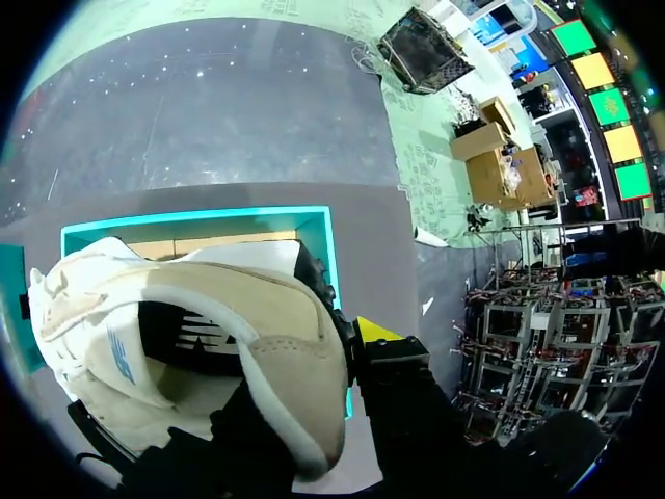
The difference in camera distance, pixel (466, 98) minus pixel (441, 365), is 0.8 m.
From the lens, pixel (498, 286) is about 1.6 m away.
From the look of it, pixel (454, 367) is 1.7 m from the camera.
Taking depth into account, pixel (441, 365) and pixel (498, 286) are 0.9 m apart.
